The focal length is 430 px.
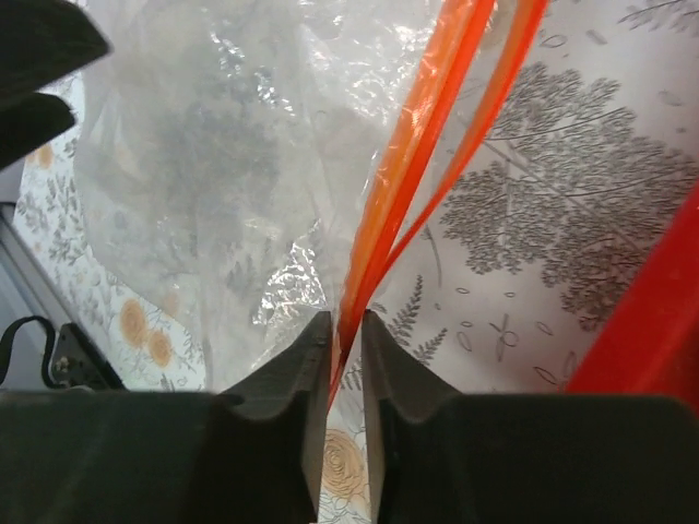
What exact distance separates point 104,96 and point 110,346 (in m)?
0.217

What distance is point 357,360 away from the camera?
23.2cm

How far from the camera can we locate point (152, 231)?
1.092ft

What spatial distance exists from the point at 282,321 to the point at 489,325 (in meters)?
0.125

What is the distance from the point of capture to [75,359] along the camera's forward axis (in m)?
0.396

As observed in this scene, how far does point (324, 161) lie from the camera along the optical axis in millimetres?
238

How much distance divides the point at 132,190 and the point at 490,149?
286 mm

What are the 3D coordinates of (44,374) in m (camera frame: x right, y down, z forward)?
(-0.307, 0.109, 0.426)

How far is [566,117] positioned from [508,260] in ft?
0.203

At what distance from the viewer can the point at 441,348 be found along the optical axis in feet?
0.672

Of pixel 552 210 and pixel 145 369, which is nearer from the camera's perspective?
pixel 552 210

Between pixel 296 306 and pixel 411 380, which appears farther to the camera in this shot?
pixel 296 306

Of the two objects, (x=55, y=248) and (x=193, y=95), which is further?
(x=55, y=248)

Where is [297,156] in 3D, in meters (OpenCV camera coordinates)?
(-0.030, -0.064, 0.249)

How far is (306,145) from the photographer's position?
0.245 meters

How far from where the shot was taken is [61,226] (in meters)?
0.418

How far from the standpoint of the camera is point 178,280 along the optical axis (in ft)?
1.039
